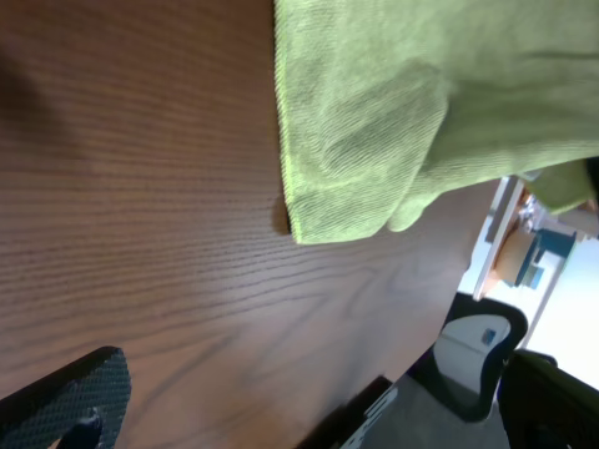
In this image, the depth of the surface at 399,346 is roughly 65.0 cm.
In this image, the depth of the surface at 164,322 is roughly 20.0 cm.
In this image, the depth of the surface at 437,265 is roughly 63.8 cm.
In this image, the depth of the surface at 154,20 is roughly 14.0 cm.
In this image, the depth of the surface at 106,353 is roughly 9.0 cm.
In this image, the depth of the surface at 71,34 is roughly 12.2 cm.
